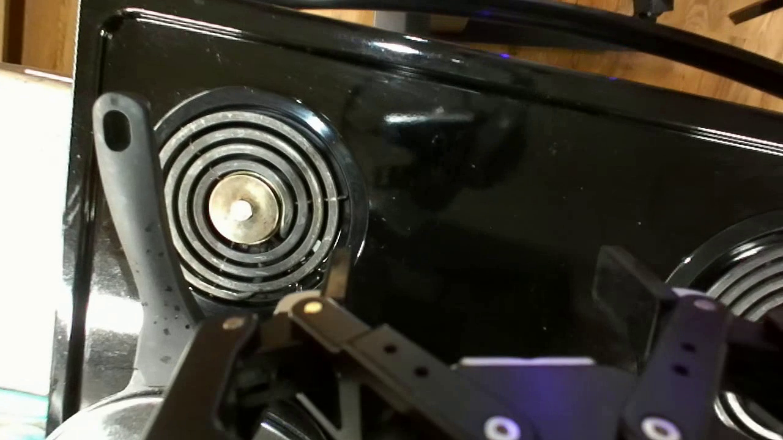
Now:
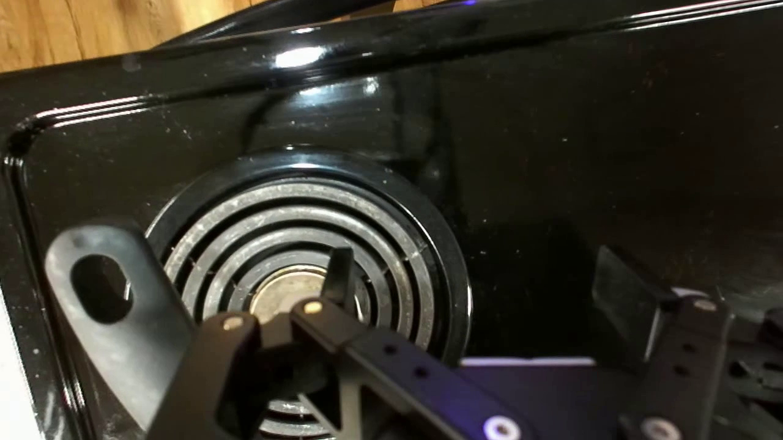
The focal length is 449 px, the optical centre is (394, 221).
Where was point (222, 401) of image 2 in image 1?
on the gripper
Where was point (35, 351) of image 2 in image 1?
[78, 156]
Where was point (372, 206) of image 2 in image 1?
[317, 155]
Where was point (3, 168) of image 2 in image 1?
[99, 36]
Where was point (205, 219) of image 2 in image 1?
[207, 117]
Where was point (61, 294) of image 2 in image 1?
[95, 126]
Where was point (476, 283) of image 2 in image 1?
[370, 239]
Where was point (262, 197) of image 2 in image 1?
[248, 118]
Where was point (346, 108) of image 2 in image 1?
[328, 82]
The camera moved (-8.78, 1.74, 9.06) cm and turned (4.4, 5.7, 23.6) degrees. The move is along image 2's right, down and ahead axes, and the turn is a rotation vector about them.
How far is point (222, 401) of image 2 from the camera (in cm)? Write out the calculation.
Same point in image 1: it moves with the camera, so can't triangulate
Estimated depth: about 8.3 cm
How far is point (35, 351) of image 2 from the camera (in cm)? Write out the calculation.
Same point in image 1: (78, 156)
Lens distortion: small
With the camera's turn undone = (78, 156) rotated by (-4.4, -5.7, -23.6) degrees = (13, 338)
Shift in x = 13 - 35 = -22 px
Pixels from centre = 13 - 394 = -381 px
Depth = (focal length * move right - pixels from centre * move ahead) / shift = (449 * (-8.78) - (-381) * 9.06) / (-22) = (-3942.22 - (-3451.86)) / (-22) = -490.36 / (-22) = 22.3 cm
